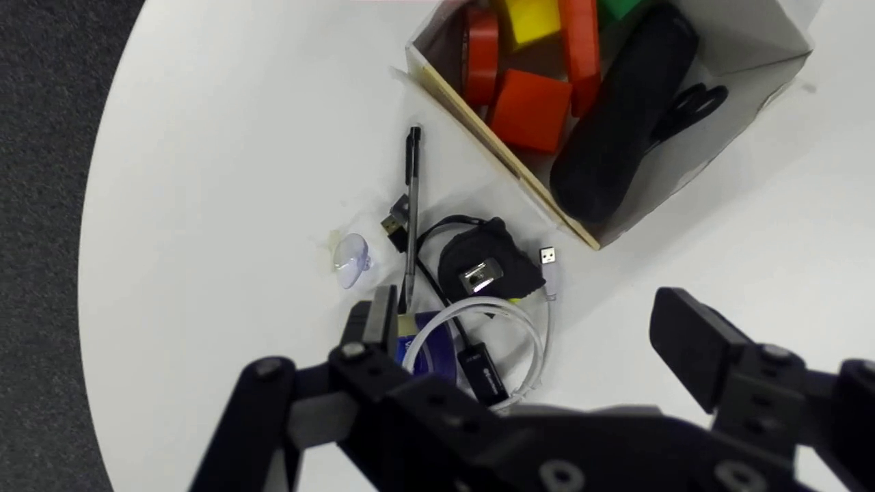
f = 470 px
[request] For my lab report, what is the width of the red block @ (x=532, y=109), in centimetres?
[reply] Approx. 5.1 cm.
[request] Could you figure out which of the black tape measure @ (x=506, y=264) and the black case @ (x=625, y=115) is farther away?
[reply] The black tape measure.
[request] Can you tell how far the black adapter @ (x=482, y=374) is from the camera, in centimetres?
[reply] Approx. 40.6 cm.
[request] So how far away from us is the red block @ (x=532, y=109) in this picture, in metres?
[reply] Approx. 0.326 m.
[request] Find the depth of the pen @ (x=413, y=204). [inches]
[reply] Approx. 15.0 in.
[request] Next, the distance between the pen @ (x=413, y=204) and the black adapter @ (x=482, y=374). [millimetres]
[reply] Approx. 159 mm.
